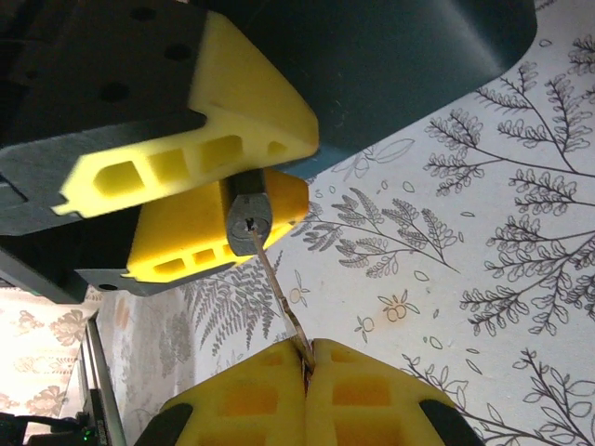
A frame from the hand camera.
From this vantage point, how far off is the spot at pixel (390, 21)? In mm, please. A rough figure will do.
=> The spot at pixel (390, 21) is at a depth of 85 mm.
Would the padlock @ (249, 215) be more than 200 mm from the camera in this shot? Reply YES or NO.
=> NO
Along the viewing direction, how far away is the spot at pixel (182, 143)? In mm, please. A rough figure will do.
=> Along the camera's viewing axis, the spot at pixel (182, 143) is 77 mm out.
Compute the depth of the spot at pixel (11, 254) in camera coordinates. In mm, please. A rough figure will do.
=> The distance between the lens and the spot at pixel (11, 254) is 89 mm.
